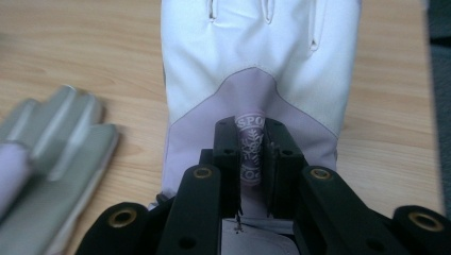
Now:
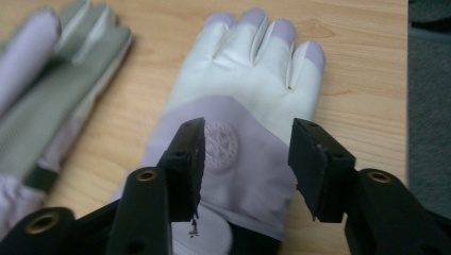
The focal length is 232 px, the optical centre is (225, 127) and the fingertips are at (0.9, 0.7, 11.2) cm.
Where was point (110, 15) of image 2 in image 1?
[95, 108]
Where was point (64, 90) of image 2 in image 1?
[39, 222]
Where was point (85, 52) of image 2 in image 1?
[65, 162]
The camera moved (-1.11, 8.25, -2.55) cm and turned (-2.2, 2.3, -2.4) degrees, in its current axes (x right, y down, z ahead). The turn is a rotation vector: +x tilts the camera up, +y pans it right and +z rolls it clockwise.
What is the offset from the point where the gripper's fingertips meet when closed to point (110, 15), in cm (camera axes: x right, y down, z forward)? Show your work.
Same point in image 1: (95, 108)
Lens distortion: small
Without the rotation = (95, 108) rotated by (2.2, -2.3, 2.4) degrees = (83, 93)
Shift in y = 93 - 15 = 78 px
Pixels from centre = 93 - 127 = -34 px
Depth = (focal length * move down - pixels from centre * move ahead) / shift = (232 * 8.25 - (-34) * (-2.55)) / 78 = (1914 - 86.7) / 78 = 1827.3 / 78 = 23.4 cm
Right of the camera ~ -11.8 cm
Down from the camera ~ -11.4 cm
From the fingertips = (right, down, depth) - fingertips = (-11.8, -11.4, 23.4) - (0.9, 0.7, 11.2) = (-12.7, -12.1, 12.2) cm
Between the fingers? no
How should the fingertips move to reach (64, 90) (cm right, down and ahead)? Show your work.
Same point in image 1: (39, 222)
Lens distortion: small
Without the rotation = (39, 222) rotated by (2.2, -2.3, 2.4) degrees = (22, 207)
Shift in y = 207 - 90 = 117 px
Pixels from centre = 207 - 127 = 80 px
Depth = (focal length * move down - pixels from centre * move ahead) / shift = (232 * 8.25 - 80 * (-2.55)) / 117 = (1914 - (-204)) / 117 = 2118 / 117 = 18.1 cm
Right of the camera = (x - centre x) * depth / focal length = (64 - 225) * 18.1 / 232 = -12.6 cm
Down from the camera = (y - centre y) * depth / focal length = (90 - 127) * 18.1 / 232 = -2.9 cm
From the fingertips = (right, down, depth) - fingertips = (-12.6, -2.9, 18.1) - (0.9, 0.7, 11.2) = (-13.5, -3.6, 6.9) cm
Between the fingers? no
